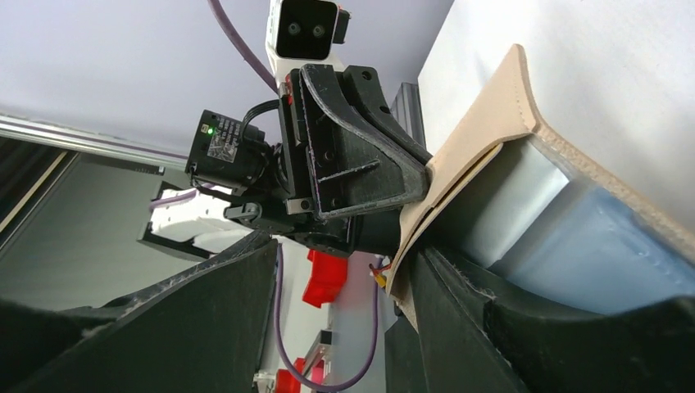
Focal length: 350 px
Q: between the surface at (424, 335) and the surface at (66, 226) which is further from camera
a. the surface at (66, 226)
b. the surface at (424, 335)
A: a
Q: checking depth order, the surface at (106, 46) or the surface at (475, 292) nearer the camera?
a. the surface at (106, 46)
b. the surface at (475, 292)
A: b
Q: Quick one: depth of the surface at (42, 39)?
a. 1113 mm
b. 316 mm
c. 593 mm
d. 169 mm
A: c
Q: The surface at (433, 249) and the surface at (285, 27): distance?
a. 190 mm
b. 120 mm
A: a
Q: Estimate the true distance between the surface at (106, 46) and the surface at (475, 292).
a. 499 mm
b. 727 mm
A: b
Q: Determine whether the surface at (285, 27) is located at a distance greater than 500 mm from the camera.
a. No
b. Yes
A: a
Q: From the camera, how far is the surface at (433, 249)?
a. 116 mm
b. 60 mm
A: a
